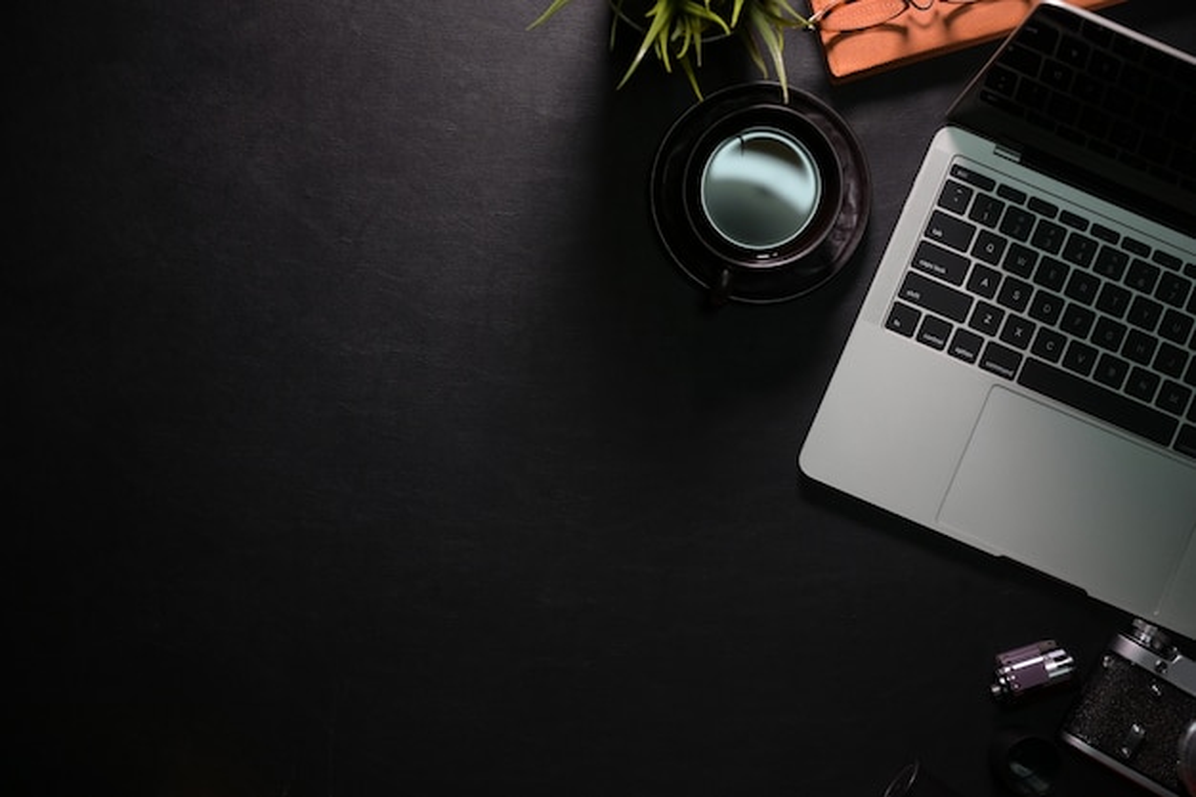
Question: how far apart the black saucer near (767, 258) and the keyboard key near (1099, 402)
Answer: 21.3 cm.

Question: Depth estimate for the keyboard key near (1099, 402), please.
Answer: 109.8 cm.

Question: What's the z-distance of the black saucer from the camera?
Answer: 106.8 cm.

